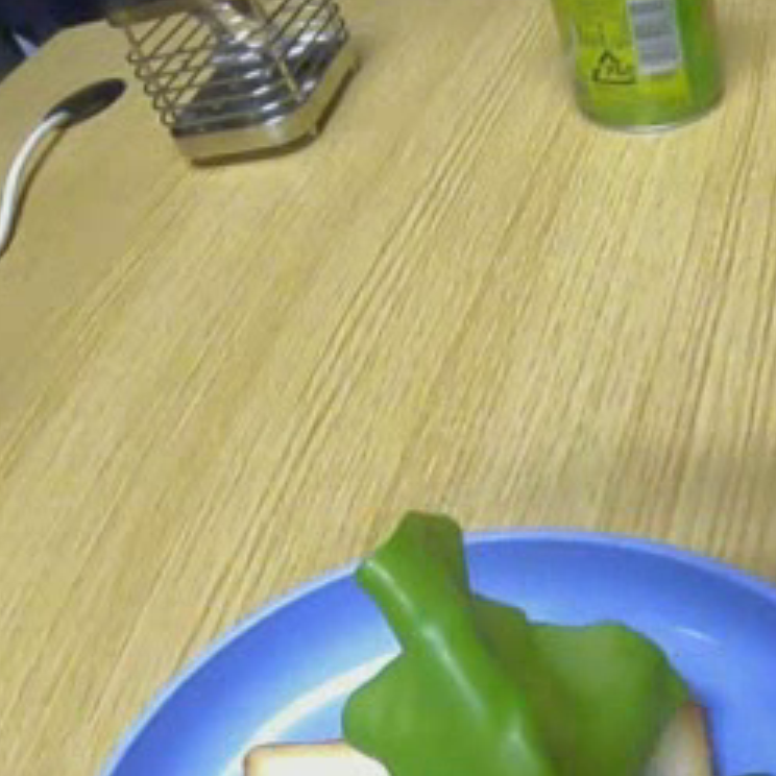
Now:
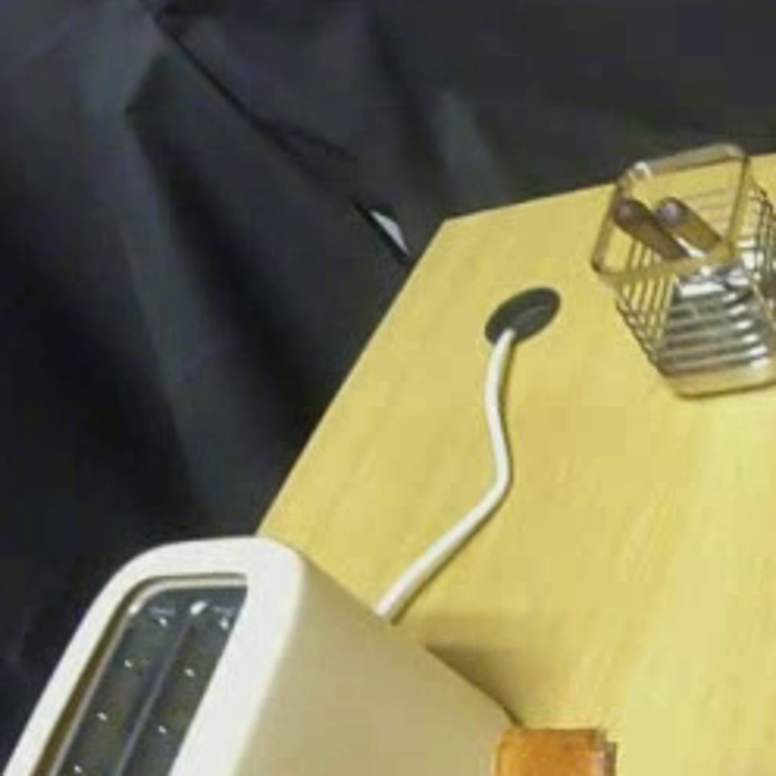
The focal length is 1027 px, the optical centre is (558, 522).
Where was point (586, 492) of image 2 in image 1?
[68, 258]
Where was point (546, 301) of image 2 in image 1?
[110, 92]
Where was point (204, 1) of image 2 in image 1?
out of view
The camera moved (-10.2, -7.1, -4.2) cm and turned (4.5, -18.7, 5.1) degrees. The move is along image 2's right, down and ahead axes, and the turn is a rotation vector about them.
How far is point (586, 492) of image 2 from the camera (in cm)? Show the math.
Match in image 1: (68, 258)
Lens distortion: too large to triangulate
Depth by eye ≈ 52.4 cm
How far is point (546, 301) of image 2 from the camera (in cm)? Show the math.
Match in image 1: (110, 92)
Lens distortion: too large to triangulate
Depth by eye ≈ 65.9 cm
